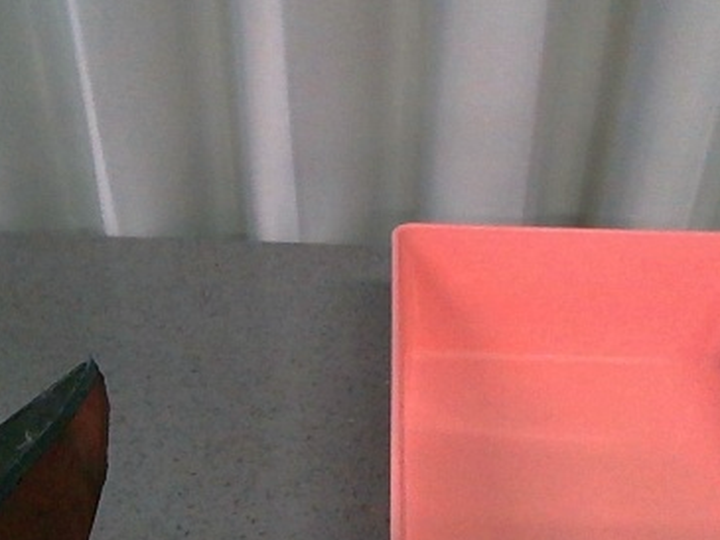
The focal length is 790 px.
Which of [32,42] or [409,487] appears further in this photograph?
[32,42]

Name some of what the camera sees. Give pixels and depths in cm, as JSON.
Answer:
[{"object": "bin", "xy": [594, 477], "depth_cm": 47.4}]

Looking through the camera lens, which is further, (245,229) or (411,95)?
(245,229)

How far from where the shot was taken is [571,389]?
1.762 feet

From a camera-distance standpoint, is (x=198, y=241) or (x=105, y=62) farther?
(x=198, y=241)

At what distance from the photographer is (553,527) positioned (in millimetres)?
445

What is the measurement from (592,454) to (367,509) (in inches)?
5.67

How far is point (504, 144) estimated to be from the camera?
641 millimetres

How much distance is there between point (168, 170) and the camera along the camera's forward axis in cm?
68.3

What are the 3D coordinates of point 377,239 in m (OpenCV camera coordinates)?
(0.016, -0.028, 0.705)

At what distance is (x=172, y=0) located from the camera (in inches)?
23.61

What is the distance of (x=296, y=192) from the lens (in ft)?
2.177

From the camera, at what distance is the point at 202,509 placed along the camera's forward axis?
454 mm

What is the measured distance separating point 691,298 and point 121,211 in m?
0.467

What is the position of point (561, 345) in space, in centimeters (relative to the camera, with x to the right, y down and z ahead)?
(14.3, 5.3, 56.4)

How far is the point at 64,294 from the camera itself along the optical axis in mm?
630

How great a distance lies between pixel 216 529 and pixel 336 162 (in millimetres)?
321

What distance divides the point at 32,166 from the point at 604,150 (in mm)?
504
